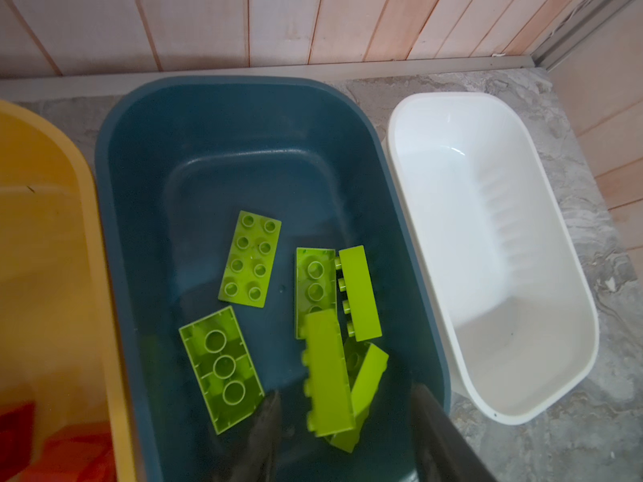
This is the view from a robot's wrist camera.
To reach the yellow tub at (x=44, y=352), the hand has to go left.
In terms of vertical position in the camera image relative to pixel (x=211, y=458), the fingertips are further up.
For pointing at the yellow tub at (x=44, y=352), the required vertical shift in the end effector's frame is down.
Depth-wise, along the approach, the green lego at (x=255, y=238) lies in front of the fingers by 0.119 m.
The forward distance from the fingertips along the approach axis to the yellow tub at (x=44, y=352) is 0.051 m.
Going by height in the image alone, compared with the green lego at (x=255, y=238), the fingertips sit lower.
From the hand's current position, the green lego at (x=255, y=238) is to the left.
